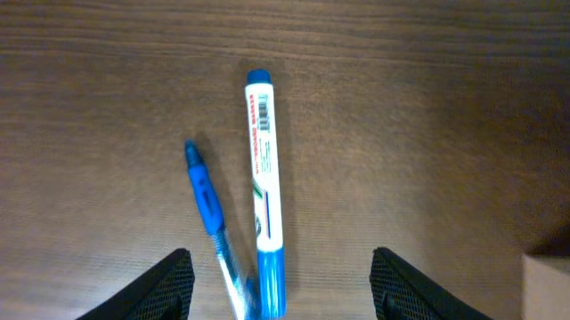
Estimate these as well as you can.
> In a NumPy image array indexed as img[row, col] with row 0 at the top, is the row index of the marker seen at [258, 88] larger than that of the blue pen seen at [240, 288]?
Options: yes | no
no
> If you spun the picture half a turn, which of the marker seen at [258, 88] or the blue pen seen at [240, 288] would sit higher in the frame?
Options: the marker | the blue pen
the blue pen
